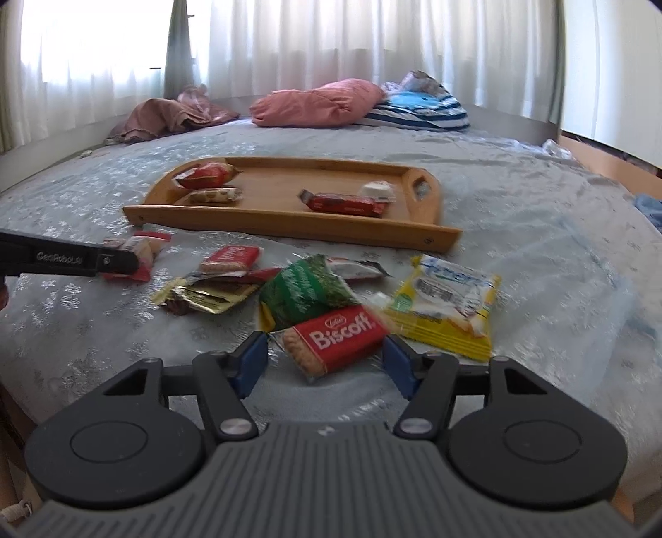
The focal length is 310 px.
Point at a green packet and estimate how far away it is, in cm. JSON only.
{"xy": [306, 290], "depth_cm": 18.5}
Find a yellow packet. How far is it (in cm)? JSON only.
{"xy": [444, 301], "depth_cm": 19.4}
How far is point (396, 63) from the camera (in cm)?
141.9
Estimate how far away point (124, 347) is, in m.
0.162
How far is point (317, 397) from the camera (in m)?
0.142
